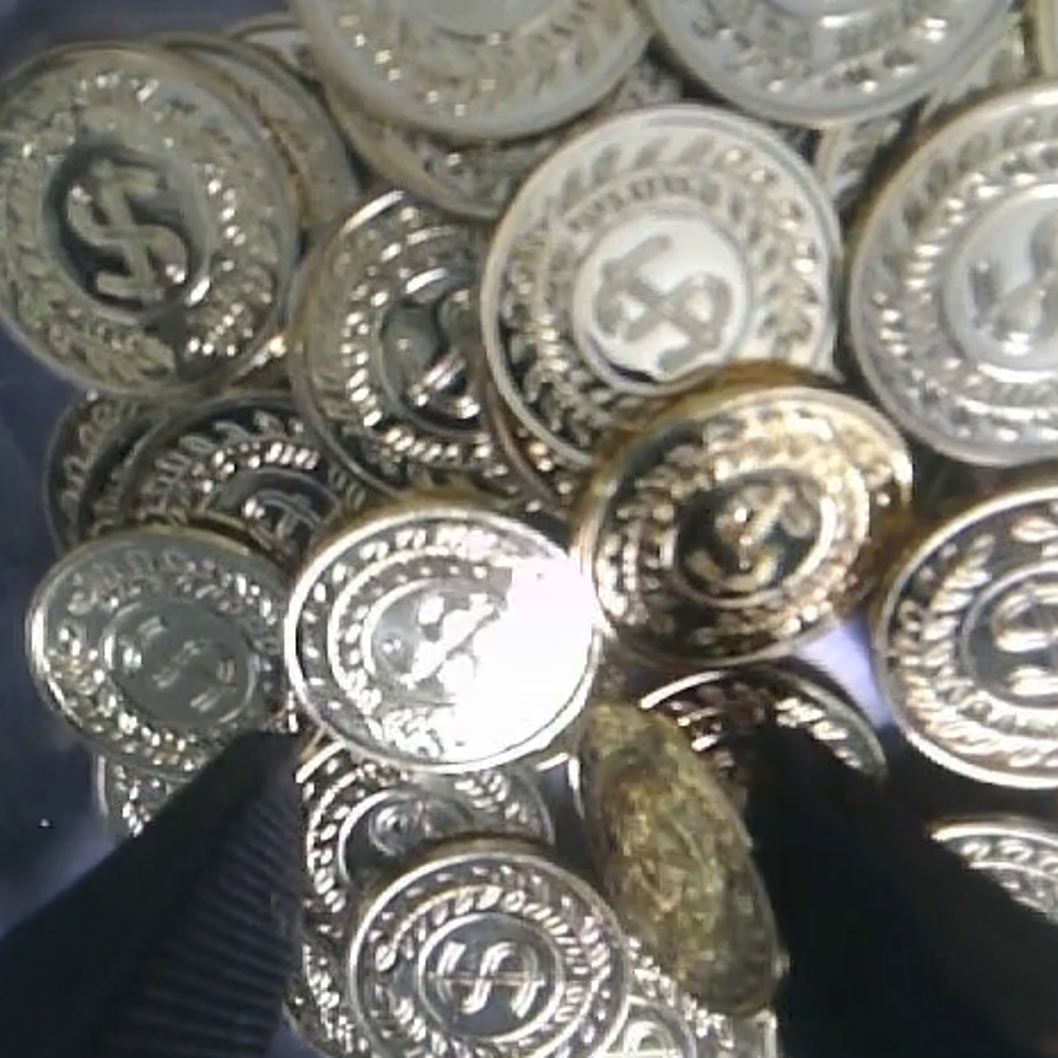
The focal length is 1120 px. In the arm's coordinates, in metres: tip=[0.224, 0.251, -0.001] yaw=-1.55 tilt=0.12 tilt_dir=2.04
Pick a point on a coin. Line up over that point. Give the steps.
Coin: pixel (126, 217)
Where the gripper would land: (534, 781)
Gap right in the picture: about -0.043 m
Gap up in the picture: about 0.060 m
Picture right, in the arm's axes = (cos(yaw), sin(yaw)) = (cos(-1.55), sin(-1.55)) = (0.021, -1.000)
Picture up, in the arm's axes = (-sin(yaw), cos(yaw)) = (1.000, 0.021)
Move = gap right * picture right + gap up * picture up = -0.043 * (0.021, -1.000) + 0.060 * (1.000, 0.021) = (0.059, 0.044) m
Target = tip + move = (0.224, 0.251) + (0.059, 0.044) = (0.283, 0.295) m
Length of the move = sqrt(0.059^2 + 0.044^2) = 0.074 m
Lined up before the move (within 0.02 m)? 0.074 >= 0.02, so no
